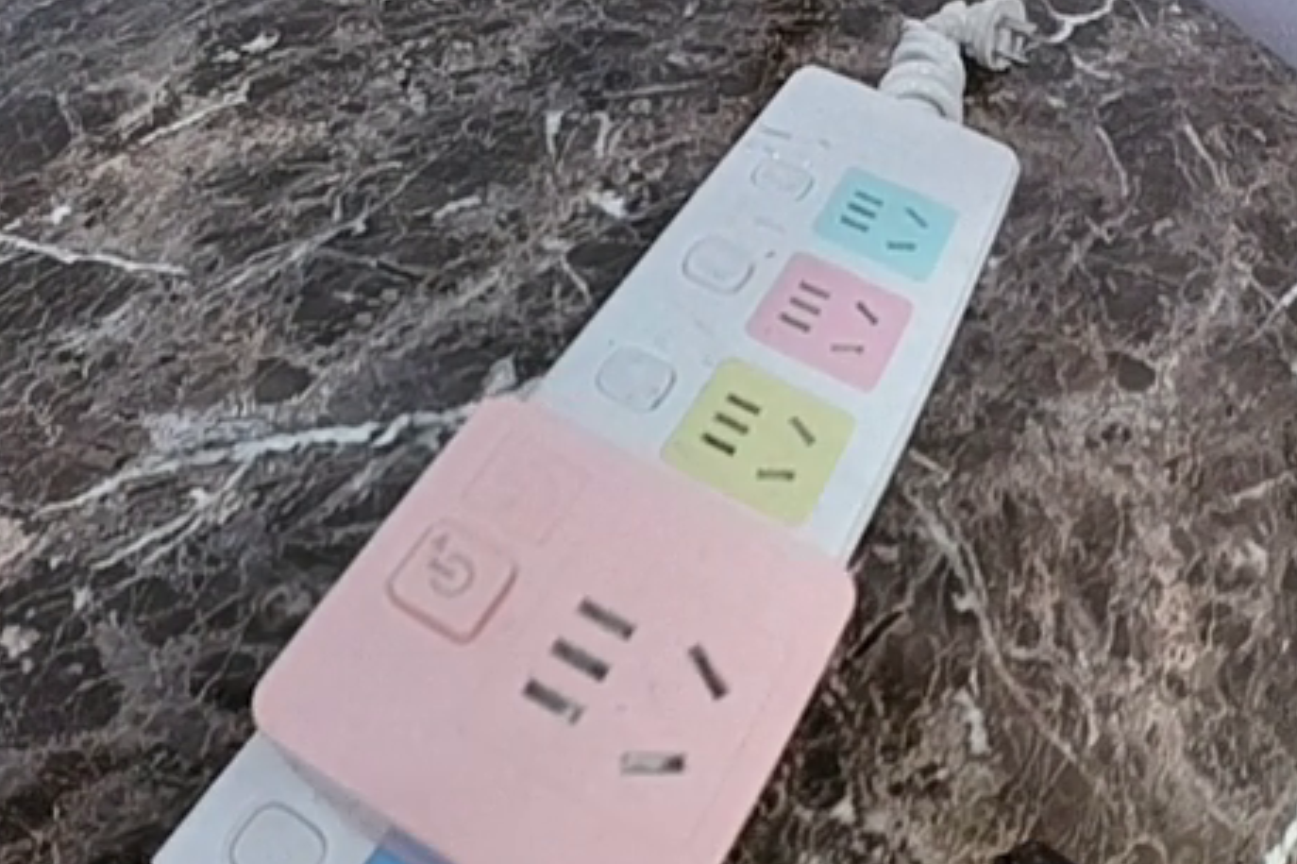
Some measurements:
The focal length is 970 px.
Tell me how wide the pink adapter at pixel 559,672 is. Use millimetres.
58 mm
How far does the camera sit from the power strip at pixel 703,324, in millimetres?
227 mm
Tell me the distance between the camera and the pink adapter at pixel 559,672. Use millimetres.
115 mm
